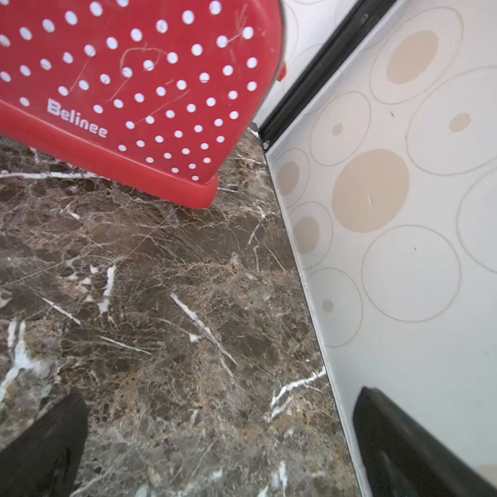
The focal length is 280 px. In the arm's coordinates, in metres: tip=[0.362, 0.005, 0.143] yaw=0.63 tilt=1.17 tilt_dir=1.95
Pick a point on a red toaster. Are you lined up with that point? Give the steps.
Red toaster: at (84, 78)
Going straight down, the gripper lands at: (121, 434)
Error right in the picture ~ -0.094 m
Error up in the picture ~ 0.186 m
Picture right, in the arm's axes = (cos(yaw), sin(yaw)) = (cos(0.63), sin(0.63)) = (0.808, 0.589)
Picture up, in the arm's axes = (-sin(yaw), cos(yaw)) = (-0.589, 0.808)
Move = error right * picture right + error up * picture up = -0.094 * (0.808, 0.589) + 0.186 * (-0.589, 0.808) = (-0.186, 0.095) m
New position = tip + move = (0.362, 0.005) + (-0.186, 0.095) = (0.176, 0.100) m
Distance to move = sqrt((-0.186)**2 + 0.095**2) = 0.209 m
Lined up (within 0.02 m)? 0.209 >= 0.02, so no
